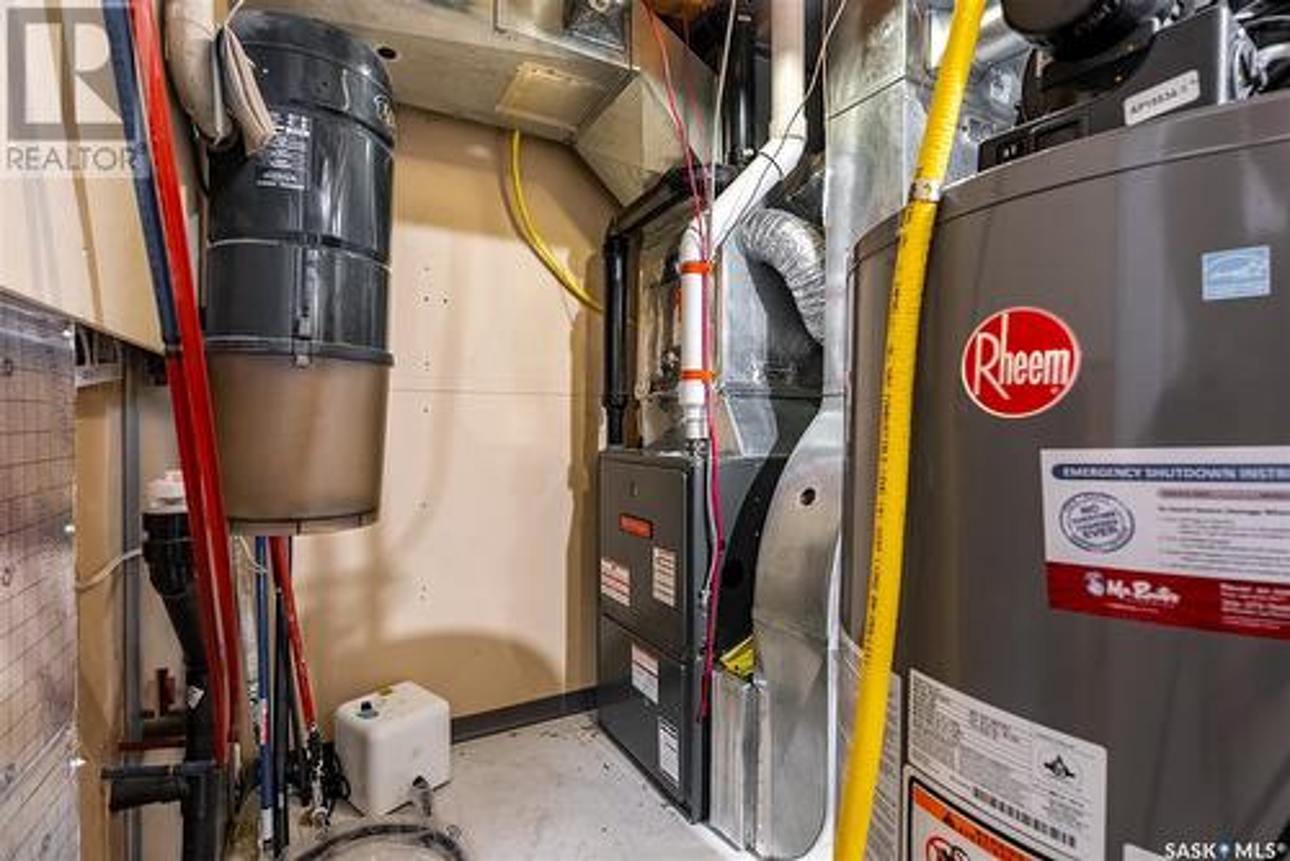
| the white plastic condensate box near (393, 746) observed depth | 82.4 inches |
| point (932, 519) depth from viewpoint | 35.7 inches |
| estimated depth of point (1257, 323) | 29.8 inches |
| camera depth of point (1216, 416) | 30.3 inches |
